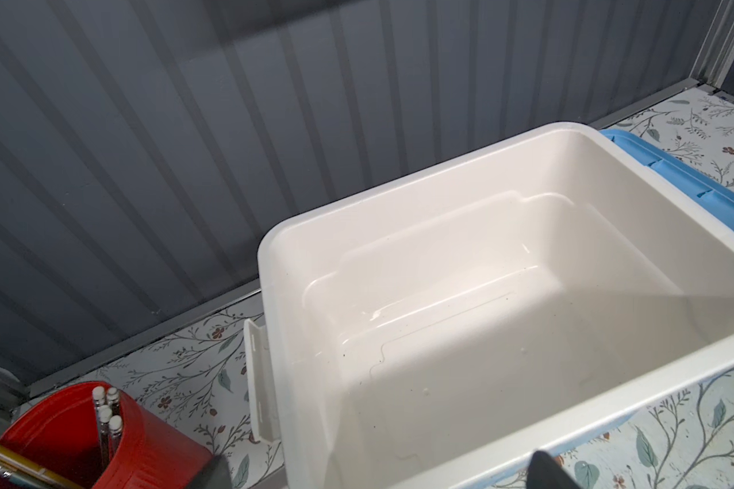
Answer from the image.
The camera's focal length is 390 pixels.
what depth is the white bin at
Reply in plain English.
Answer: From the lens, the white bin is about 46.0 cm away.
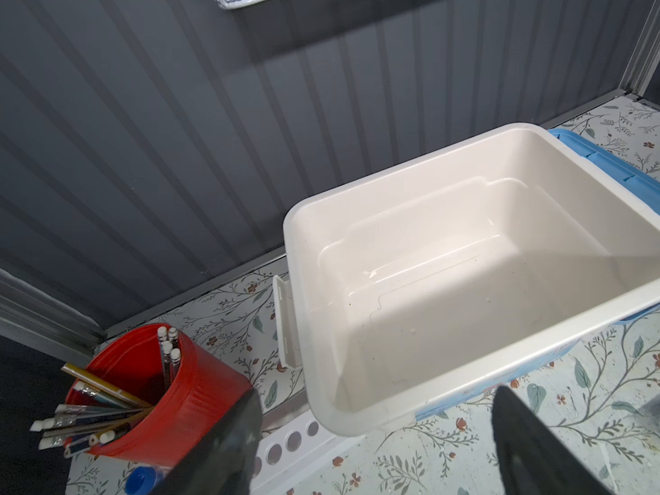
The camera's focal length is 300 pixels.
what depth is the white bin at
Reply in plain English.
Answer: From the lens, the white bin is about 47.0 cm away.
